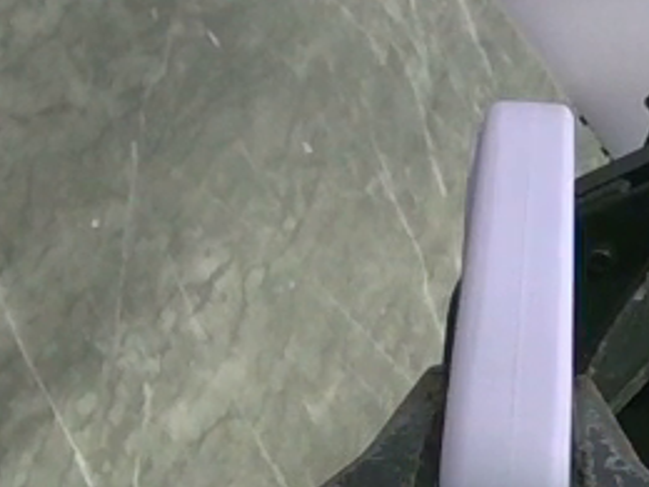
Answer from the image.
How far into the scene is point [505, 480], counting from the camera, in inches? 3.7
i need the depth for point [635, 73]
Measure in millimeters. 779
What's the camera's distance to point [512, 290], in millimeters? 111
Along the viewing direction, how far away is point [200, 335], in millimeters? 459
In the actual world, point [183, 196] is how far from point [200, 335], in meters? 0.063
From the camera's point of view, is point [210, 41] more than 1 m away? No.
